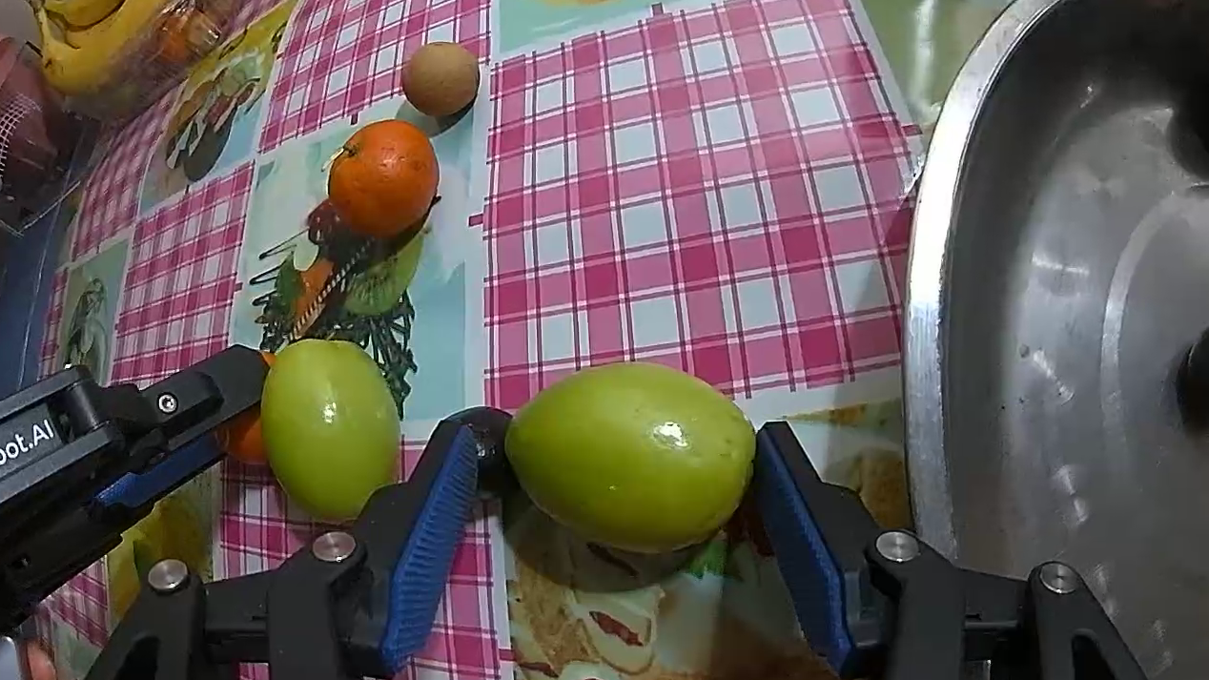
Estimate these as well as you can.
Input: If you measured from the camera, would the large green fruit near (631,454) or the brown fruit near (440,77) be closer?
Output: large green fruit
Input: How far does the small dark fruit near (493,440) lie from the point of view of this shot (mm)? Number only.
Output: 131
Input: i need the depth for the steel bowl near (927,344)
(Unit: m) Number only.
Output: 0.093
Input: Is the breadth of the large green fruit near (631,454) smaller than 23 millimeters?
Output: no
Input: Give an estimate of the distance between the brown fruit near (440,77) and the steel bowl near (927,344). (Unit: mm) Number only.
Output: 158
